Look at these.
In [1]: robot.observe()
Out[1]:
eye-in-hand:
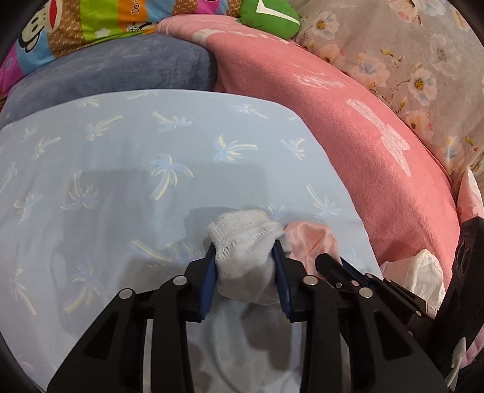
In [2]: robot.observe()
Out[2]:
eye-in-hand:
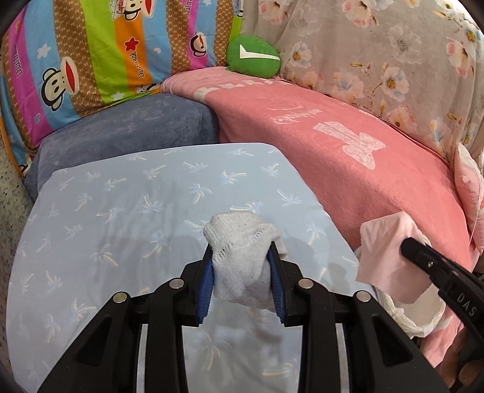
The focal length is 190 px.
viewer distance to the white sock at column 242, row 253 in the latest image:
0.098 metres
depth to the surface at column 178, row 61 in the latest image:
0.799 metres
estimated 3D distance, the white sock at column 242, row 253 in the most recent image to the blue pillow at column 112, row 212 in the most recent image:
0.301 metres
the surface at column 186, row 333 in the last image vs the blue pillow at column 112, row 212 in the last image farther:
the blue pillow at column 112, row 212 in the last image
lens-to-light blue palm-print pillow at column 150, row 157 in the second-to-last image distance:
0.166 metres
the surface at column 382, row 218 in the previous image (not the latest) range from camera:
0.298 metres
